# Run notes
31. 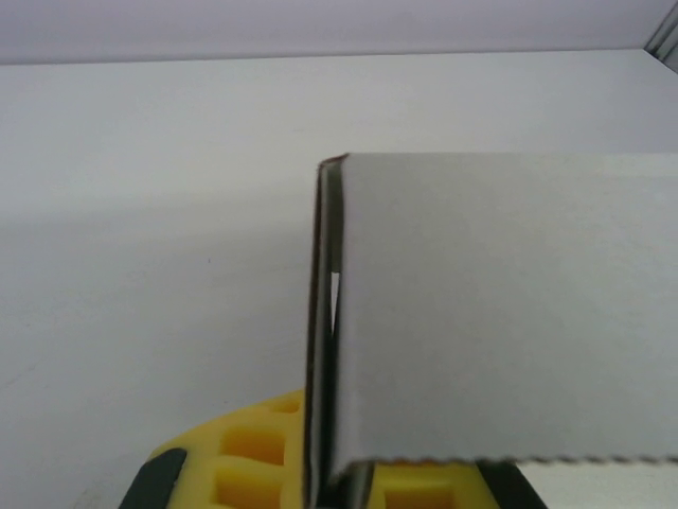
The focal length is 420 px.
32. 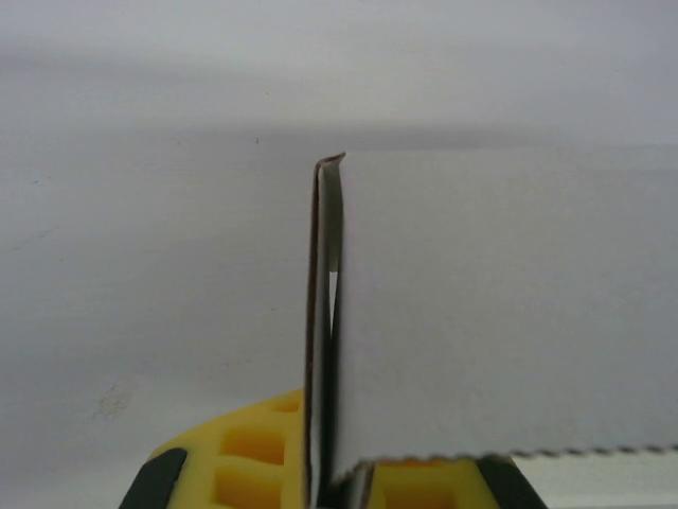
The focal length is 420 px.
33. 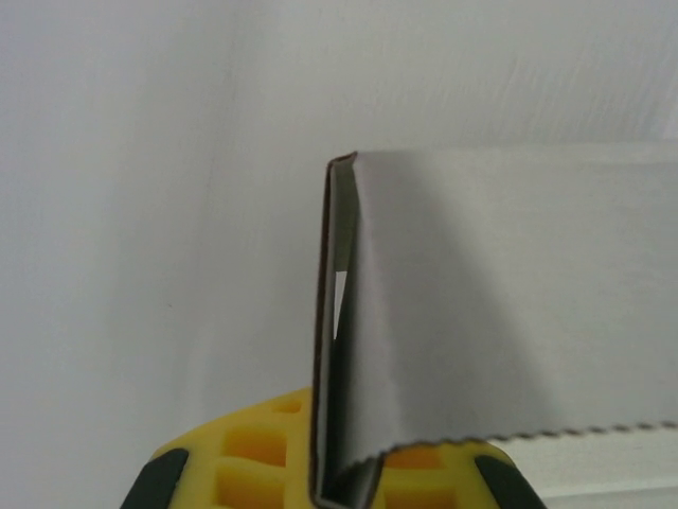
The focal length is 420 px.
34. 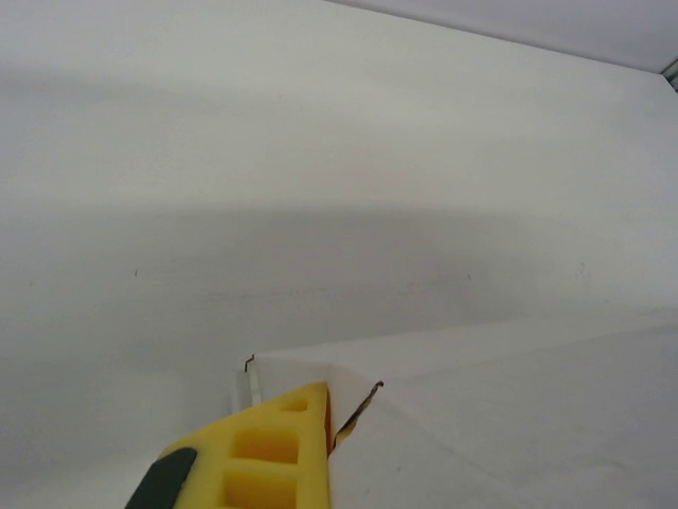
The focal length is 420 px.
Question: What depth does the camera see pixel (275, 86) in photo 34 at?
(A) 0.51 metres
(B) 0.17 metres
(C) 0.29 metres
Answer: C

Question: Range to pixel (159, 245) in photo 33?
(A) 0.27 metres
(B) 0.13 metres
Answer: A

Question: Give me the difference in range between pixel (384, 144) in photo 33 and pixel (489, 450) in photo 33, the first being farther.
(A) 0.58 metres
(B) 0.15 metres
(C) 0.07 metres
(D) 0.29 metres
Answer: B

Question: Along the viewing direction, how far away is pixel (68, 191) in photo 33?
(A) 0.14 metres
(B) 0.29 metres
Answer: B

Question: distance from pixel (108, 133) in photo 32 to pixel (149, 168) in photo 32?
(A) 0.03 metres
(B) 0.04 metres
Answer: A

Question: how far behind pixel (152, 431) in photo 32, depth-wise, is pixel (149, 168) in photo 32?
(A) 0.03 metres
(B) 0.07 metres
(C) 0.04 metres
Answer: C

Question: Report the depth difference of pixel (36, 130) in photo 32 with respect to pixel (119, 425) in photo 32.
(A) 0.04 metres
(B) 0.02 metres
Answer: A

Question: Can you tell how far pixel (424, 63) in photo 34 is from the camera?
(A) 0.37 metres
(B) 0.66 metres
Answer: A

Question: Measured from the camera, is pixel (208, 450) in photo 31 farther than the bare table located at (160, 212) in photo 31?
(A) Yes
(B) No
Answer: B

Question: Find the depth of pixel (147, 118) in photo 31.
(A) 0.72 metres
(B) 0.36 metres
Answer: B

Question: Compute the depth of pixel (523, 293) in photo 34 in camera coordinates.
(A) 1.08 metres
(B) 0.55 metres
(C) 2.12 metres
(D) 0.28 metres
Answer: D

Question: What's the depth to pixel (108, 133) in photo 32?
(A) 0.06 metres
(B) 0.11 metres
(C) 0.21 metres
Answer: C

